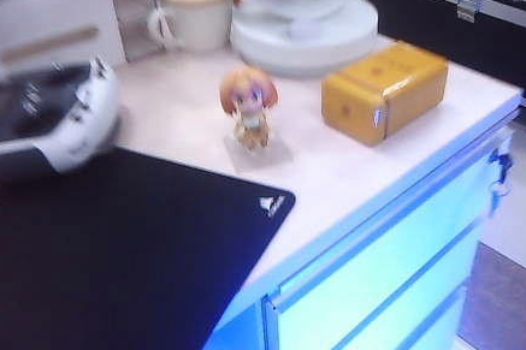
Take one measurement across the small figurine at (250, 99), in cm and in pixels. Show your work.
Physical span ~ 7.5 cm
Edge pixels: (236, 70), (268, 137)
Span in pixels = sqrt((268 - 236)**2 + (137 - 70)**2) = 74 px
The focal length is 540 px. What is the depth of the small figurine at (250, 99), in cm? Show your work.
Distance from the camera = focal length * physical span / span in pixels = 540 * 7.5 / 74 = 54.7 cm
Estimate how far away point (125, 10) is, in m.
0.71
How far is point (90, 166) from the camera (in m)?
0.56
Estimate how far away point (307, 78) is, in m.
0.72
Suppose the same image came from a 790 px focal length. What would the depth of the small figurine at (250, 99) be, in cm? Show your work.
Distance from the camera = focal length * physical span / span in pixels = 790 * 7.5 / 74 = 80.1 cm
